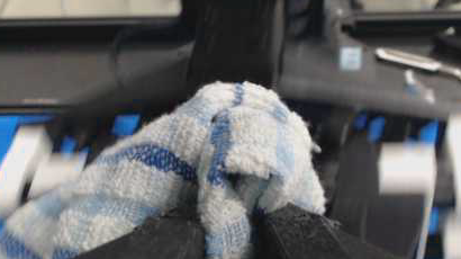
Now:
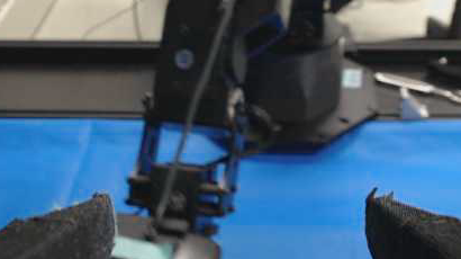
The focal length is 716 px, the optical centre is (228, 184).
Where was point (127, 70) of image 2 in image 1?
[103, 51]
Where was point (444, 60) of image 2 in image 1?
[452, 30]
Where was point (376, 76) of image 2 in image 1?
[377, 52]
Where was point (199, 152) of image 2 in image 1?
hidden
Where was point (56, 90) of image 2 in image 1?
[25, 78]
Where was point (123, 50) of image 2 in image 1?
[97, 27]
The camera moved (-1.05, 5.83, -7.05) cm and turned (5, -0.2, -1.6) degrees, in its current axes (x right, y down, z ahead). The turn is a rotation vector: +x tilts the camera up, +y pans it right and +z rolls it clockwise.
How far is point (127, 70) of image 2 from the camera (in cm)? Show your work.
In image 1: (103, 51)
Lens distortion: small
Without the rotation = (103, 51) rotated by (-5, 0.2, 1.6) degrees = (110, 111)
Parallax in y = 111 - 70 = 41 px
Pixels from centre = 111 - 184 = -73 px
Depth = (focal length * move down - pixels from centre * move ahead) / parallax = (716 * 5.83 - (-73) * (-7.05)) / 41 = (4174.28 - 514.65) / 41 = 3659.63 / 41 = 89.3 cm
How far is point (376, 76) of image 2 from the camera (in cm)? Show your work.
In image 1: (377, 52)
Lens distortion: small
Without the rotation = (377, 52) rotated by (-5, 0.2, 1.6) degrees = (381, 120)
Parallax in y = 120 - 76 = 44 px
Pixels from centre = 120 - 184 = -64 px
Depth = (focal length * move down - pixels from centre * move ahead) / parallax = (716 * 5.83 - (-64) * (-7.05)) / 44 = (4174.28 - 451.2) / 44 = 3723.08 / 44 = 84.6 cm
